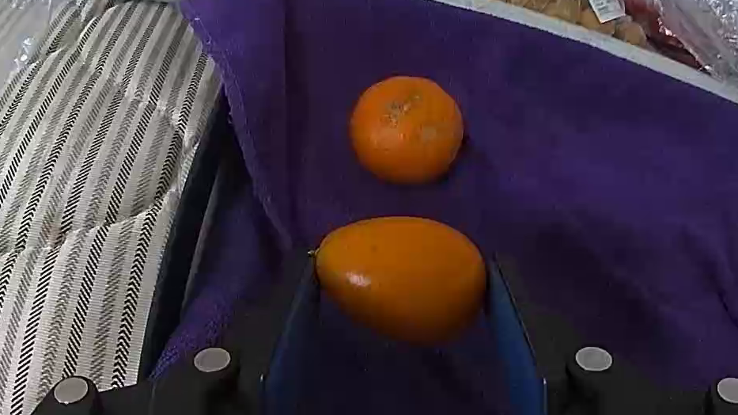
Q1. Would you need to subtract from the purple towel @ (622, 184)'s x-coordinate to reach the centre's x?
A1. yes

Q2. Could the gripper sweep through the whole right half of the photo and hit the part of the purple towel @ (622, 184)?
A2. yes

